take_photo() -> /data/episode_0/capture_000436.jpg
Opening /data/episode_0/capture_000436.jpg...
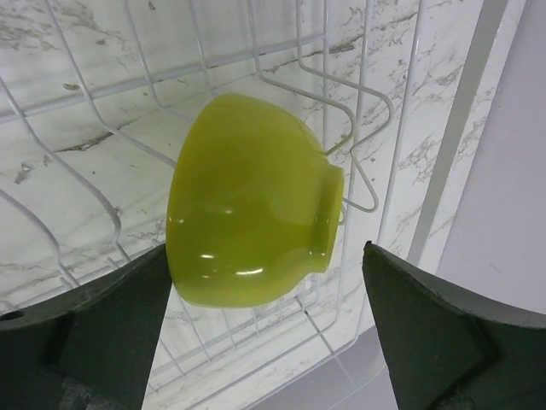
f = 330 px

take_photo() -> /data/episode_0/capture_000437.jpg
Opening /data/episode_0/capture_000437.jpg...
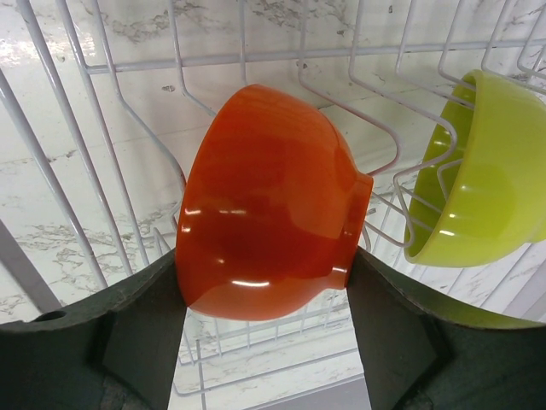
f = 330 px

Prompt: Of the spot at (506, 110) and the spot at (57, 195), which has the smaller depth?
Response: spot at (506, 110)

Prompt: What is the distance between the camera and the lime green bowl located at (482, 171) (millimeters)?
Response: 146

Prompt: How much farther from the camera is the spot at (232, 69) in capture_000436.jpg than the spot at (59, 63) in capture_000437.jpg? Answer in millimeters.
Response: 47

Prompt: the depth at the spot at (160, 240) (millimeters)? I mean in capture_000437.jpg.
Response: 255

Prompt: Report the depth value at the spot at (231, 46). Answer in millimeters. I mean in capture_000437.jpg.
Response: 180

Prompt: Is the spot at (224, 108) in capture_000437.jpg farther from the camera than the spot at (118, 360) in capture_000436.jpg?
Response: yes

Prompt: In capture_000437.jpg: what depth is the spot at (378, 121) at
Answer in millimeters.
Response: 232

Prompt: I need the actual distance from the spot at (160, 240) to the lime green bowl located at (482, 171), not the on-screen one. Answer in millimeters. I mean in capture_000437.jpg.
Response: 213

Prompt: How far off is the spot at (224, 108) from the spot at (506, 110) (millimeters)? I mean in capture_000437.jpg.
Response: 126

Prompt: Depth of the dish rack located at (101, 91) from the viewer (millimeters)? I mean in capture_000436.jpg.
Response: 181

